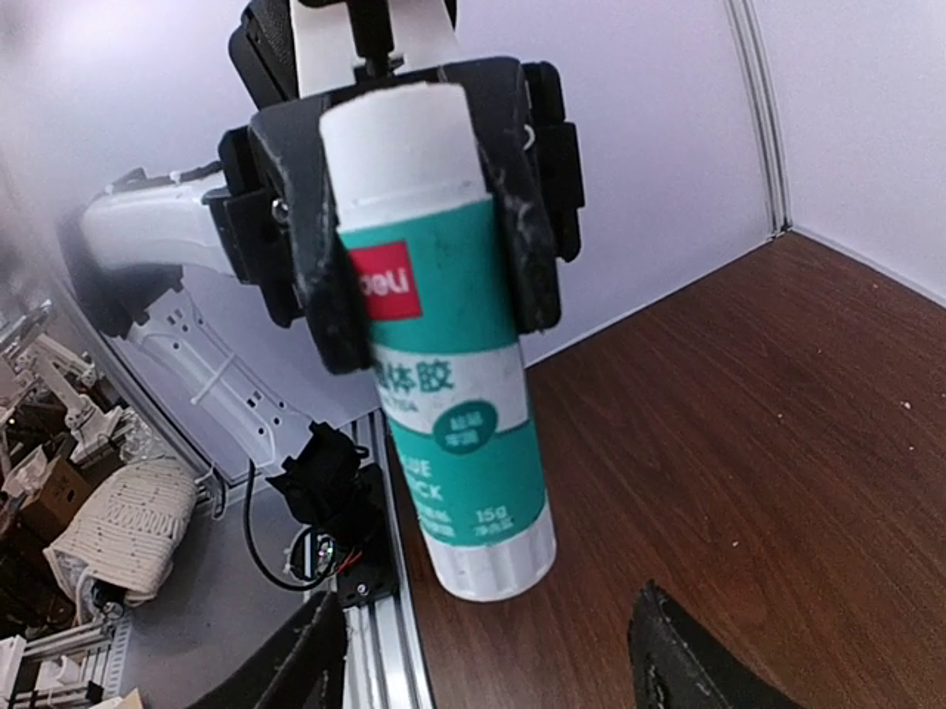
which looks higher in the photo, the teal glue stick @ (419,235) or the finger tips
In the photo, the teal glue stick @ (419,235) appears higher than the finger tips.
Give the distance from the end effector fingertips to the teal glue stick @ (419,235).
Something like 7.6 cm.
